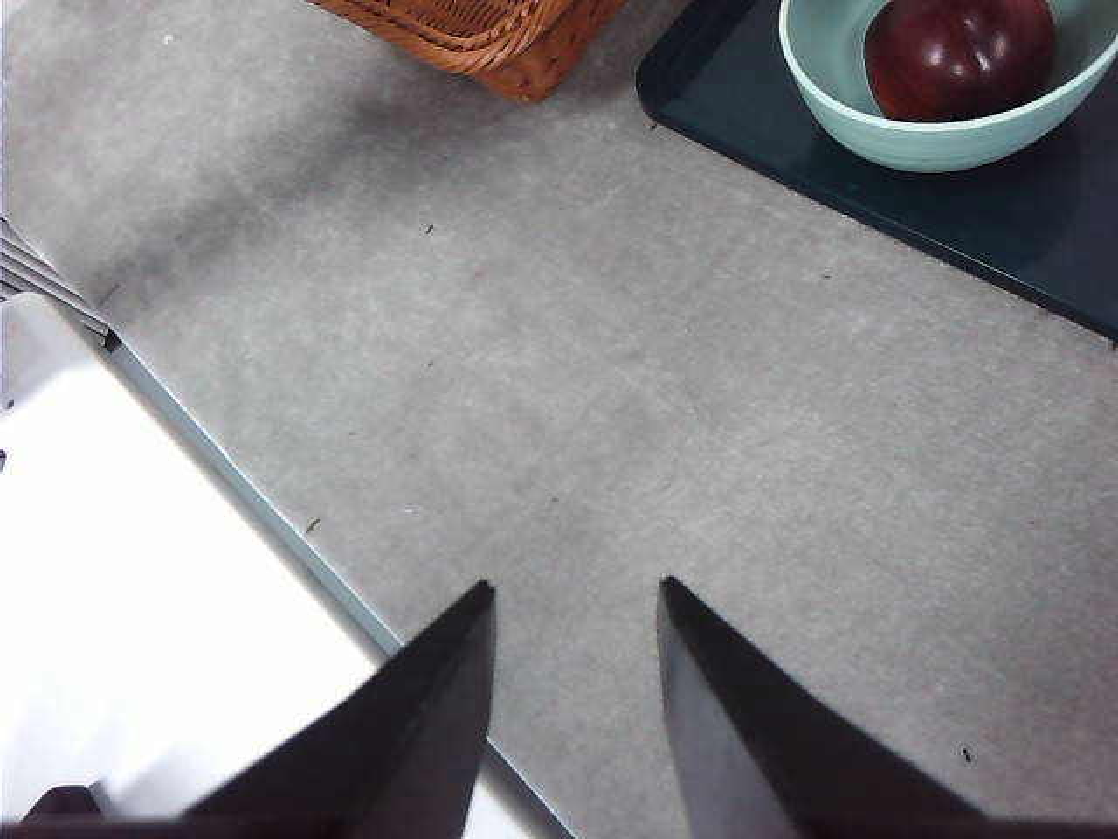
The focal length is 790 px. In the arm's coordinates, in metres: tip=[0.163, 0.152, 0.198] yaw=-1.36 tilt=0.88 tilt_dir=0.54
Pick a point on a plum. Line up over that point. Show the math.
Plum: at (961, 53)
Going straight down, the gripper lands at: (755, 712)
Gap right in the picture ≈ 0.100 m
Gap up in the picture ≈ 0.208 m
Picture right, in the arm's axes = (cos(yaw), sin(yaw)) = (cos(-1.36), sin(-1.36)) = (0.209, -0.978)
Picture up, in the arm's axes = (-sin(yaw), cos(yaw)) = (0.978, 0.209)
Move = gap right × picture right + gap up × picture up = 0.100 × (0.209, -0.978) + 0.208 × (0.978, 0.209) = (0.224, -0.054) m
Target = tip + move = (0.163, 0.152) + (0.224, -0.054) = (0.387, 0.098) m
Distance to move = √(0.224² + (-0.054)²) = 0.230 m
Already lined up (within 0.02 m)? 0.230 ≥ 0.02, so no
